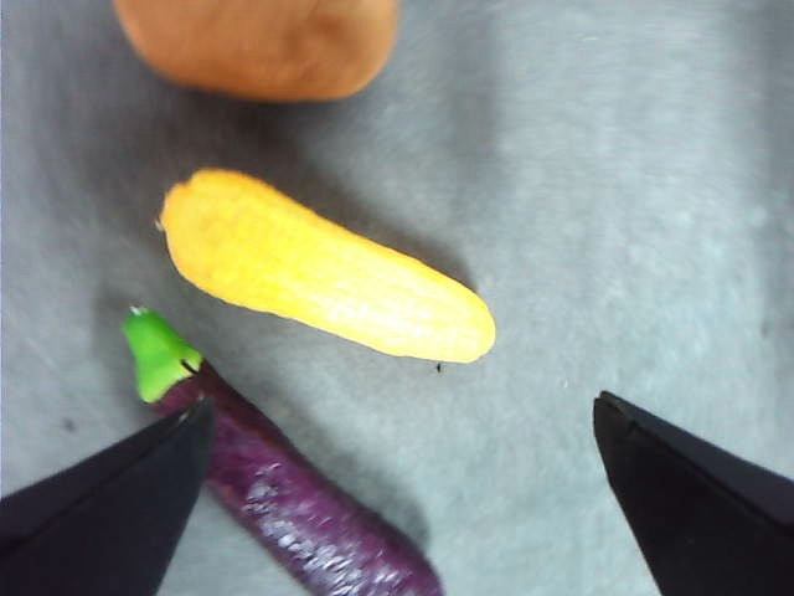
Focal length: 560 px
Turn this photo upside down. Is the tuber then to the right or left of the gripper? right
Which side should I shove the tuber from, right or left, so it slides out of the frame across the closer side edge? right
